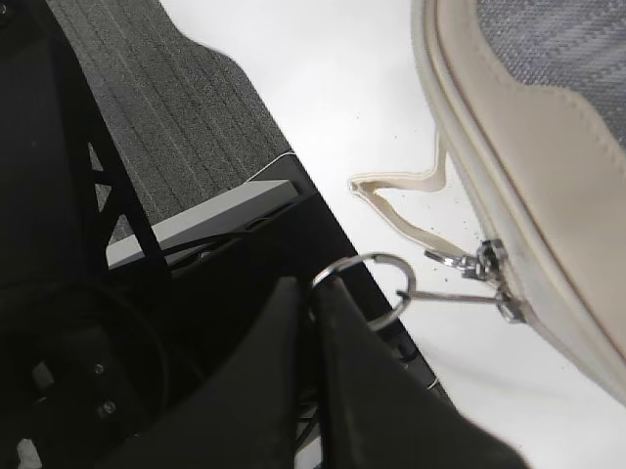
Find the distance between the bag at (x=548, y=128) and the camera.
0.15 m
Find the distance between the zipper track at (x=471, y=165) and the camera.
0.16 m
Find the distance between the point at (x=399, y=246) and the camera.
0.28 m
Find the distance between the point at (x=80, y=69) and the camera.
0.39 m
Find the distance between the point at (x=399, y=208) and the camera.
0.28 m
Find the distance between the point at (x=71, y=22) and the camera.
1.50 m
The zipper track at (x=471, y=165) from the point at (x=71, y=22), distance?
1.68 m
